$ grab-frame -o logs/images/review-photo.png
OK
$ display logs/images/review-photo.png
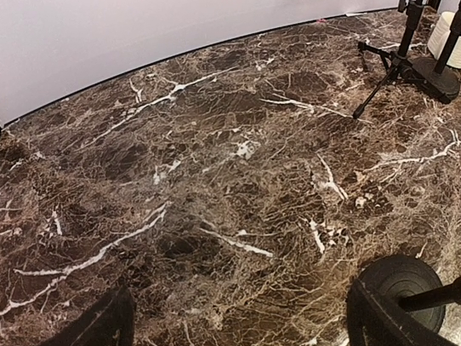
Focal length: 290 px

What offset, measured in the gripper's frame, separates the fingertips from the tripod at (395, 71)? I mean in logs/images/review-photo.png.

0.250 metres to the right / 0.034 metres up / 0.354 metres forward

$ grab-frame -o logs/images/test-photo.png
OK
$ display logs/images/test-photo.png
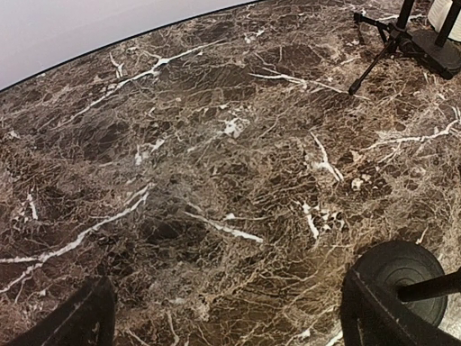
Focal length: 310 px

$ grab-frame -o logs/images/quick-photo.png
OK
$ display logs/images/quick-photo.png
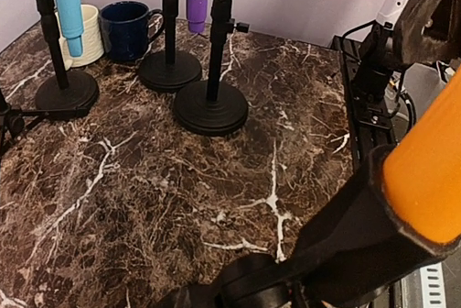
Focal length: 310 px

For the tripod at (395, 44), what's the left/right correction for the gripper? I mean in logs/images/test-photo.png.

0.255 metres to the right

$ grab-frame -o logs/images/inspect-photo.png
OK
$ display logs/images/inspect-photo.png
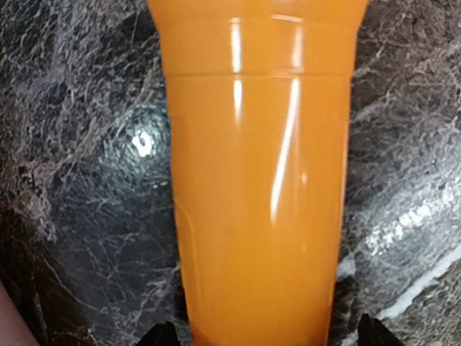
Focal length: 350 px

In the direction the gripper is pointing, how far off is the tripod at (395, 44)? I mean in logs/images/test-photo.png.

~0.355 metres

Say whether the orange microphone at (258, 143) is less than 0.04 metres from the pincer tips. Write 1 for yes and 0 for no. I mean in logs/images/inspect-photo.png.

0

